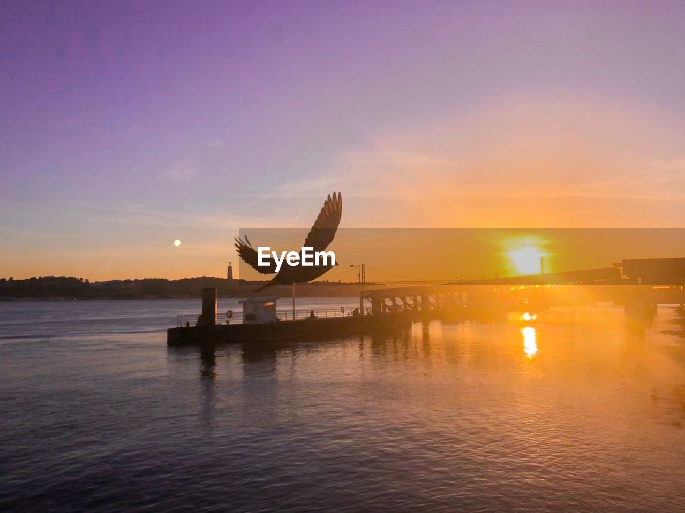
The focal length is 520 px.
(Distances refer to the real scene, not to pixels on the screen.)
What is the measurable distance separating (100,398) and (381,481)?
25.9 m

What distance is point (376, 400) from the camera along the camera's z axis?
36247mm

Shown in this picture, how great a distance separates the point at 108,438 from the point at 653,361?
179 feet

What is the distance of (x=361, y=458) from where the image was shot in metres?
23.7

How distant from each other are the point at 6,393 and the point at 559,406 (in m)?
41.5

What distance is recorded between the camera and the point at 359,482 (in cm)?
2082

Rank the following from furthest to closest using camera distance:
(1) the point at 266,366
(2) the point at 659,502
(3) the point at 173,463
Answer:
(1) the point at 266,366 → (3) the point at 173,463 → (2) the point at 659,502

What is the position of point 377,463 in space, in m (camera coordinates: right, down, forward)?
(1.53, 9.16, 22.97)

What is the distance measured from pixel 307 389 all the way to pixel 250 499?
70.4 ft

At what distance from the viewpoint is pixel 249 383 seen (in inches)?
1718

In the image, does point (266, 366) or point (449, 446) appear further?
point (266, 366)

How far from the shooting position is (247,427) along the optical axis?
2921 centimetres

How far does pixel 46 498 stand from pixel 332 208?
4106 cm

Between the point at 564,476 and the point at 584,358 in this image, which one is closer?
the point at 564,476

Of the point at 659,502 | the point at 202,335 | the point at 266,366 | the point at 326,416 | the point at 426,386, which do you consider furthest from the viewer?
the point at 202,335

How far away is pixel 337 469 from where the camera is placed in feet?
73.1

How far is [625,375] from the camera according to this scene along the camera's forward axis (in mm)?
46667

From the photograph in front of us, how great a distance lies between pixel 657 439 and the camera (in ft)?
85.2

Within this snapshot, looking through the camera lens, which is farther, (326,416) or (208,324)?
(208,324)

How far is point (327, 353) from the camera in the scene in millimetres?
64493

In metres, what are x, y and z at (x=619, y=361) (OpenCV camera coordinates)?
(29.95, 11.36, 56.23)

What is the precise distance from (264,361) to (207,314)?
65.2 ft

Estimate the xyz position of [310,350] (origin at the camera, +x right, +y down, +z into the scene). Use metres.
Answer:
(-4.11, 12.21, 67.62)
